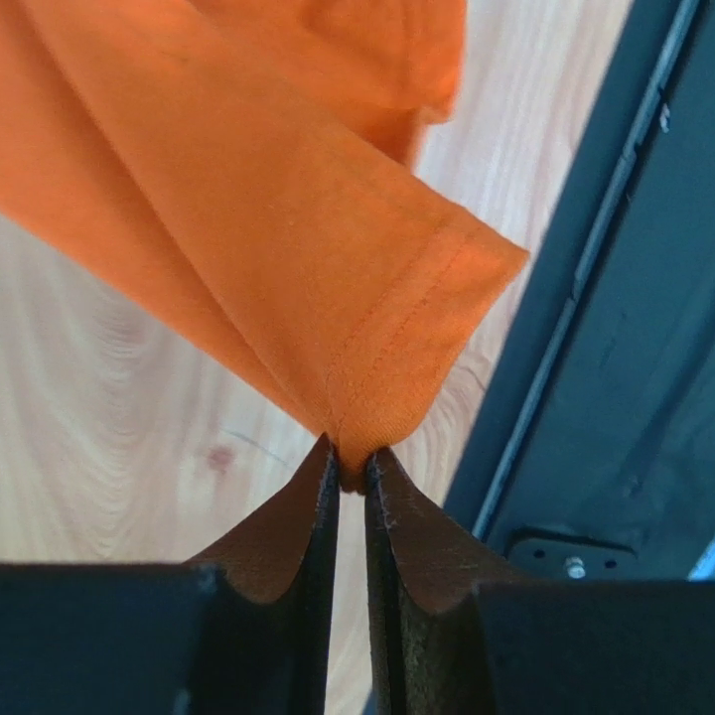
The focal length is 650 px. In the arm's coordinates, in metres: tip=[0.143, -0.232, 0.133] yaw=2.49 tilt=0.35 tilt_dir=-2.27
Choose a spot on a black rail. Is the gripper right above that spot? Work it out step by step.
Black rail: at (681, 343)
Going straight down, the gripper lands at: (350, 249)
Gap right in the picture ≈ 0.146 m
Gap up in the picture ≈ -0.042 m
Picture right, in the arm's axes = (cos(yaw), sin(yaw)) = (cos(2.49), sin(2.49)) = (-0.795, 0.606)
Picture up, in the arm's axes = (-sin(yaw), cos(yaw)) = (-0.606, -0.795)
Move = gap right × picture right + gap up × picture up = 0.146 × (-0.795, 0.606) + (-0.042) × (-0.606, -0.795) = (-0.091, 0.122) m
New position = tip + move = (0.143, -0.232) + (-0.091, 0.122) = (0.052, -0.110) m
Length of the move = √((-0.091)² + 0.122²) = 0.152 m
Lined up (within 0.02 m)? 0.152 ≥ 0.02, so no
